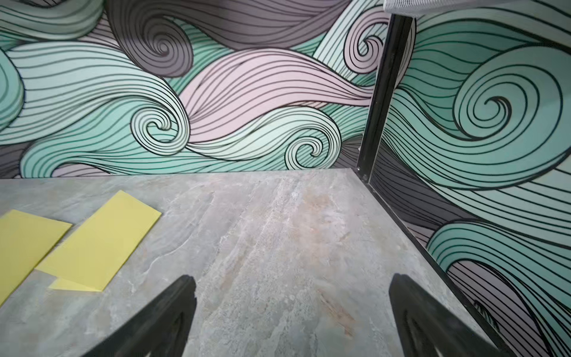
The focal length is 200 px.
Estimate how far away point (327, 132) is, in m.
0.508
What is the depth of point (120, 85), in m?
0.395
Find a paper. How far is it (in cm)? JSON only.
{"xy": [86, 261], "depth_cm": 24.1}
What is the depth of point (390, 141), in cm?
42.1
